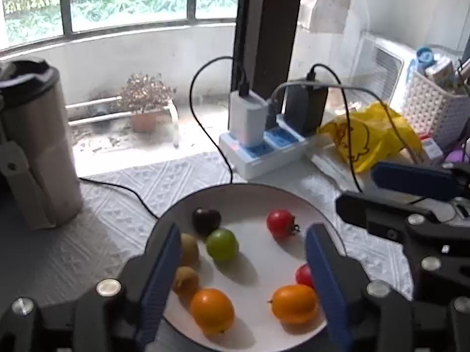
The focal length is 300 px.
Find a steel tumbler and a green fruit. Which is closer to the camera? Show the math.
Steel tumbler: pixel (31, 143), depth ≈ 20.7 cm
Green fruit: pixel (221, 245), depth ≈ 25.8 cm
Comparison: 20.7 < 25.8
Closer: steel tumbler
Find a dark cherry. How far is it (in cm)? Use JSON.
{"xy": [206, 220], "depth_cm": 28.0}
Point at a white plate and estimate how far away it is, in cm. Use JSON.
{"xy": [257, 266], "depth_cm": 26.7}
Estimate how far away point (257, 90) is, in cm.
45.1
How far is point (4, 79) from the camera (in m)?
0.19
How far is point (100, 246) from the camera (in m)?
0.27
